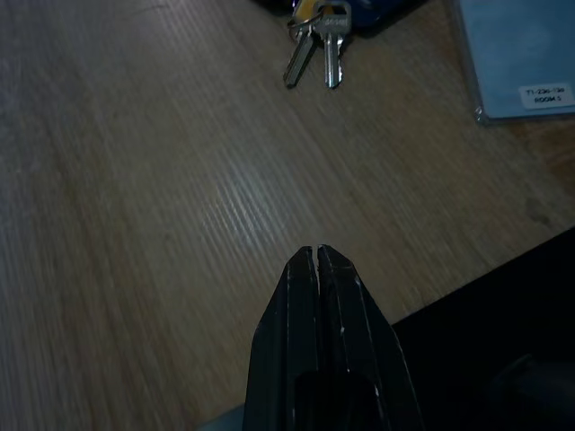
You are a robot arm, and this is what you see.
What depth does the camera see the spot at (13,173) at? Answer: 0.165 m
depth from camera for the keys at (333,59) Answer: 0.171 m
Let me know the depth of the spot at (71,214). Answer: 0.157 m
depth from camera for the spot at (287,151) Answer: 0.161 m
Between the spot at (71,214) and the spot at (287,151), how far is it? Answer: 0.098 m
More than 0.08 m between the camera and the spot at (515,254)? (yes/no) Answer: Yes
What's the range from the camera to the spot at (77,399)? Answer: 0.131 m
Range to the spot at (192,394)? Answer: 0.128 m
